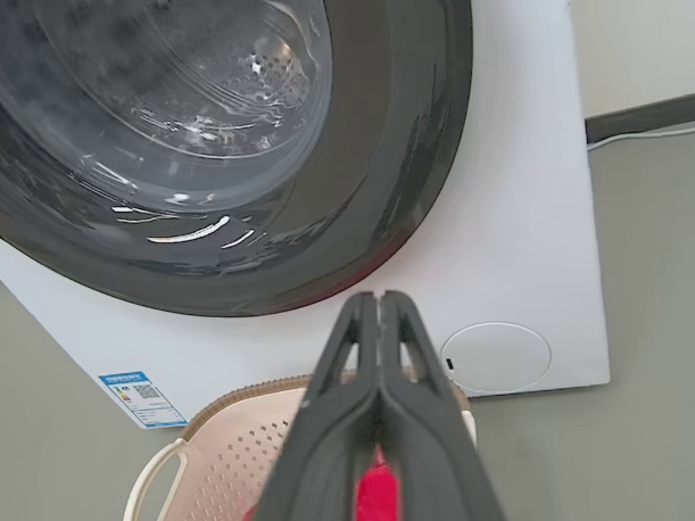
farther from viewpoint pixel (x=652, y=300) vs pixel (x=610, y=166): Pixel (x=610, y=166)
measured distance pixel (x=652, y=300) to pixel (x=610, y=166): 28.4 cm
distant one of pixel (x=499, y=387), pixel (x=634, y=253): Pixel (x=634, y=253)
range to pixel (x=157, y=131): 49.4 cm
